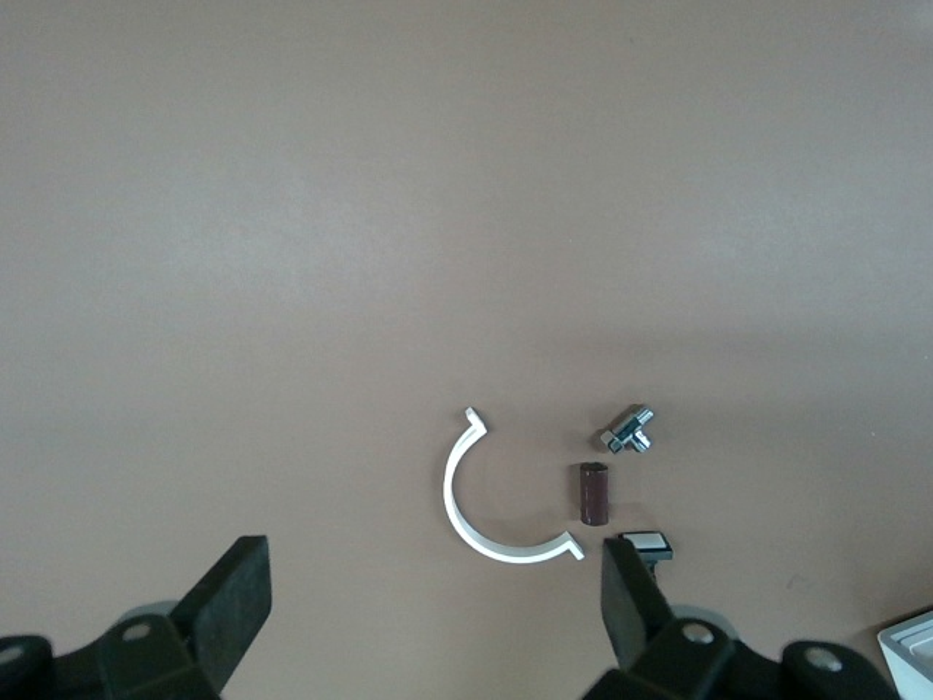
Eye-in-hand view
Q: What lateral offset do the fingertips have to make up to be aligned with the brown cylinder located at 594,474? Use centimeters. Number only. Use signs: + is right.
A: 13.7
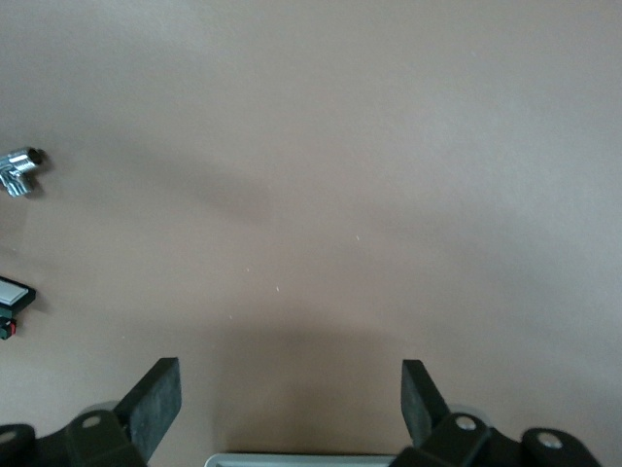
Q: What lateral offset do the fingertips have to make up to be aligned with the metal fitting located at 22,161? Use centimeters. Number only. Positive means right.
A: -24.4
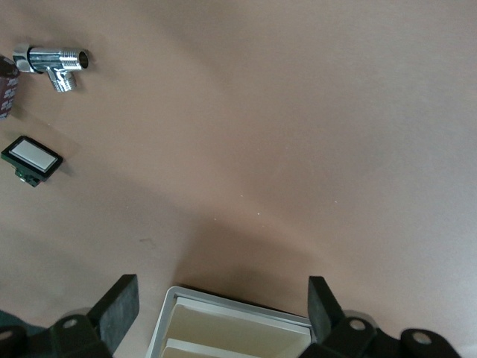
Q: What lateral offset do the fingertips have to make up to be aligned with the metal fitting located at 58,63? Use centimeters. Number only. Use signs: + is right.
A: -15.1
